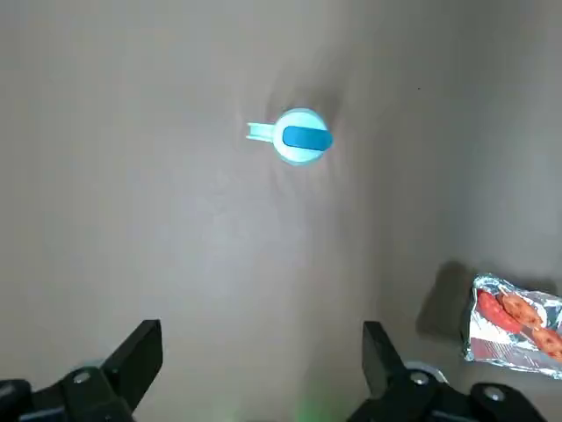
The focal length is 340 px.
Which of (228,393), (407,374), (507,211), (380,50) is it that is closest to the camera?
(407,374)

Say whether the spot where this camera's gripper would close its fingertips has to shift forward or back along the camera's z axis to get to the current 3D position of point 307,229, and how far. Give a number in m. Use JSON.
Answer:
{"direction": "forward", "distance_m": 0.435}

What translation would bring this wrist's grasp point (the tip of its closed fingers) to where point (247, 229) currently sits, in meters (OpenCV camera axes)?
(-0.053, -0.026, 0.439)

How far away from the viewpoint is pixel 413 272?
602 mm

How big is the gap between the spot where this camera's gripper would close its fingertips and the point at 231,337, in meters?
0.524

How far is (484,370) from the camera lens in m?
0.640

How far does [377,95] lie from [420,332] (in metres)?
0.430

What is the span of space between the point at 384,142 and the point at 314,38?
0.646ft

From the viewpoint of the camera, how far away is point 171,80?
54.6 centimetres

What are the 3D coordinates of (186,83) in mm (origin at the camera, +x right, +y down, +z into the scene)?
(-154, -214, 546)

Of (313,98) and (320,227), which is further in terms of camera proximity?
(320,227)

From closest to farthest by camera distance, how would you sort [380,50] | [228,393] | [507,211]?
[380,50] < [507,211] < [228,393]

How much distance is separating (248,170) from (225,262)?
16.8cm

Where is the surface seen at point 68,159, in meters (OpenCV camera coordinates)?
(-0.367, -0.097, 0.579)

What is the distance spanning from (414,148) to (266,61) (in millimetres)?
276

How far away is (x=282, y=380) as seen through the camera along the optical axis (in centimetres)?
65.8

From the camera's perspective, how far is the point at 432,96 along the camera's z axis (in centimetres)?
53.8

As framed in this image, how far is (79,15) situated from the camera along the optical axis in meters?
0.529

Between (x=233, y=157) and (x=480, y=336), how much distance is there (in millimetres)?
529

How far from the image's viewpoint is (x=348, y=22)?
20.43 inches

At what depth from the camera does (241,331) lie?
638mm

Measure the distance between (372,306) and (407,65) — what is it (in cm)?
41.1

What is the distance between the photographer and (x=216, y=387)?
666 millimetres

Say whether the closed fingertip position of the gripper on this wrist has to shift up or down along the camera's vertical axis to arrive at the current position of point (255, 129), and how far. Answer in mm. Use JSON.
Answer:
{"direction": "up", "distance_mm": 157}

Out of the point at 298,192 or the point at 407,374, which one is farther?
the point at 298,192

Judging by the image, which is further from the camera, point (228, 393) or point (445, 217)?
point (228, 393)

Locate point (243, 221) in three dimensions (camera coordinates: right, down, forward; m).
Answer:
(-0.067, 0.010, 0.592)
